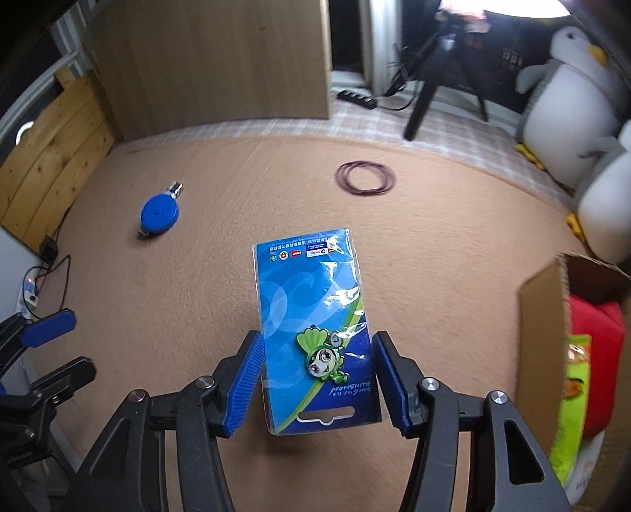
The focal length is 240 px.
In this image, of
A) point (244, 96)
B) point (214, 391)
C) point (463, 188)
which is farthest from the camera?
point (244, 96)

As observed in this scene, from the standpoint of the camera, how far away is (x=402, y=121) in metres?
0.276

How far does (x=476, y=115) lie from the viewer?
0.277m

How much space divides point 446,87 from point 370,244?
1.163ft

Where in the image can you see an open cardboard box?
[544,315]

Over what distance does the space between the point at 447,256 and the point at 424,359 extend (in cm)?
8.8

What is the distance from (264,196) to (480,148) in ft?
0.953

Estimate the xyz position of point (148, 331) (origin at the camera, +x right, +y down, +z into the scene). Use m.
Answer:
(-0.165, 0.057, 0.193)

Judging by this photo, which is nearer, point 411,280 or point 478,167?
point 411,280

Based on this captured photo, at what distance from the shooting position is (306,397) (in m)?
0.105

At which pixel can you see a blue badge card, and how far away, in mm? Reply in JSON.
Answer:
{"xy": [312, 315], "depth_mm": 119}

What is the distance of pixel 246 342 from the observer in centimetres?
10.4

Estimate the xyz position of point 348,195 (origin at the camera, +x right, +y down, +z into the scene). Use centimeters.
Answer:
(3.1, -7.5, 22.4)

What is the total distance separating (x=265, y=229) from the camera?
0.220 metres

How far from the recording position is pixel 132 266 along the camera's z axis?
23.1 centimetres

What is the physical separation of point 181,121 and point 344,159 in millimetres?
350

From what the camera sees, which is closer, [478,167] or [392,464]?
[392,464]

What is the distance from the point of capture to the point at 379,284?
0.606ft

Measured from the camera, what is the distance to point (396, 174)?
9.04 inches
